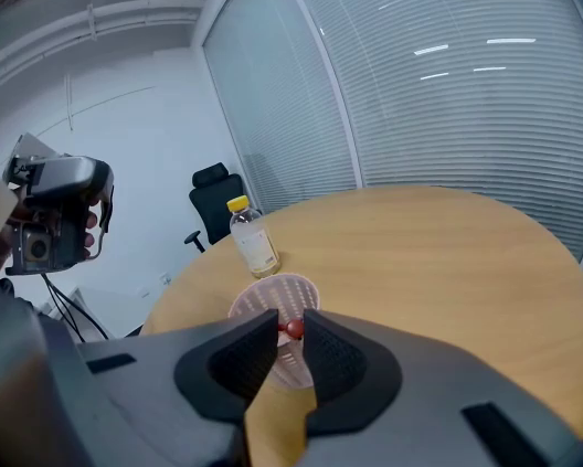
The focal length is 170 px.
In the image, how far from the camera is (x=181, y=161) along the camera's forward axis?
4.503 ft

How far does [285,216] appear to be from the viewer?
0.717m

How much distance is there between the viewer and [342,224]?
48.5cm

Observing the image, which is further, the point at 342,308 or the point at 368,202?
the point at 368,202

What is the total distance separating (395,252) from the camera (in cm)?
30.3

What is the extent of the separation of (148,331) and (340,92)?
1.086 meters

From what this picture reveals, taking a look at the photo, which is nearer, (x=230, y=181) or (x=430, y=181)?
(x=430, y=181)

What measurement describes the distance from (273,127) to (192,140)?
3.187ft

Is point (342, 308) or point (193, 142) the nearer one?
point (342, 308)

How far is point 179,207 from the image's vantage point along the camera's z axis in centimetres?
144.1

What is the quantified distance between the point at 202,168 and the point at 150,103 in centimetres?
88.9

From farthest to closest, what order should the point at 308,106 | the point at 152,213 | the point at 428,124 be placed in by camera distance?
the point at 152,213, the point at 308,106, the point at 428,124

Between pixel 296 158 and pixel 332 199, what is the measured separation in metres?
0.467

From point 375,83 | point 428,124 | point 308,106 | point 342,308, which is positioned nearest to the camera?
point 342,308

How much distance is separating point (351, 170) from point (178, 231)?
1.612 metres

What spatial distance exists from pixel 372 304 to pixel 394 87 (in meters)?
0.786

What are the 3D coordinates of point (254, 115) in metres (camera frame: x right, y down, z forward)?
(-0.278, -0.887, 1.068)

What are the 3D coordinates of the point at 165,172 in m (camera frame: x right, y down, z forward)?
(-1.211, -0.569, 1.303)

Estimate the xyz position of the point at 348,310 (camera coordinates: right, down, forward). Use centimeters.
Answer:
(8.3, 11.4, 22.8)

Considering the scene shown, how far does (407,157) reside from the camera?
591 millimetres

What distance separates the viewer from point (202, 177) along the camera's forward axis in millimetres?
1447

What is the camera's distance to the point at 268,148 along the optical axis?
1.157 meters

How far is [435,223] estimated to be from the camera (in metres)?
0.334
